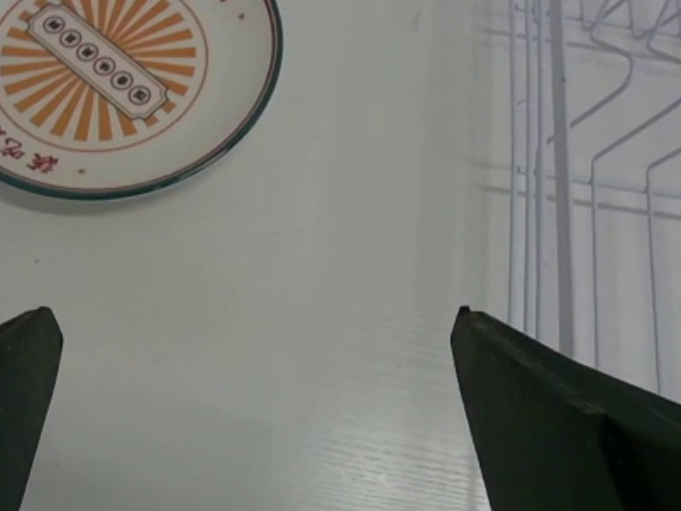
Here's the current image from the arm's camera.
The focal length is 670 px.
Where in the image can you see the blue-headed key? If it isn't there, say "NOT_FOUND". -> NOT_FOUND
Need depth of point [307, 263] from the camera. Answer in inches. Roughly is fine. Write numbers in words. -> Fourteen inches.
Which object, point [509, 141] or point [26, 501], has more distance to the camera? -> Point [509, 141].
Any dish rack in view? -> Yes.
